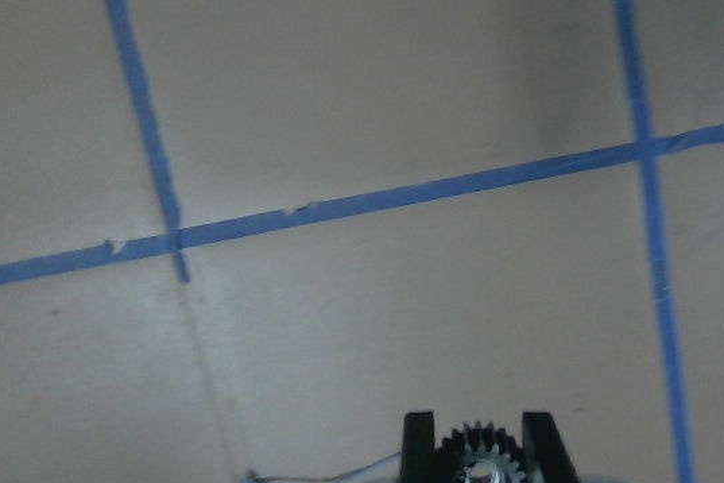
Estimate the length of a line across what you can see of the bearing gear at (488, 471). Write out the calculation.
Actual span: about 1.7 cm
Endpoints: (452, 474), (520, 470)
Apparent span = sqrt((520 - 452)^2 + (474 - 470)^2) = 68 px
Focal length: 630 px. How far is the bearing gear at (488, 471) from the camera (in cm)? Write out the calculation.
Depth = focal length * actual span / apparent span = 630 * 1.7 / 68 = 15.8 cm
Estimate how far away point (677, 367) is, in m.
0.36
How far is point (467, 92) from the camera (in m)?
0.32
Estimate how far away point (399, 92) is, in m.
0.32
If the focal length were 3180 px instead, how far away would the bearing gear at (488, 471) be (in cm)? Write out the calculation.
Depth = focal length * actual span / apparent span = 3180 * 1.7 / 68 = 79.5 cm
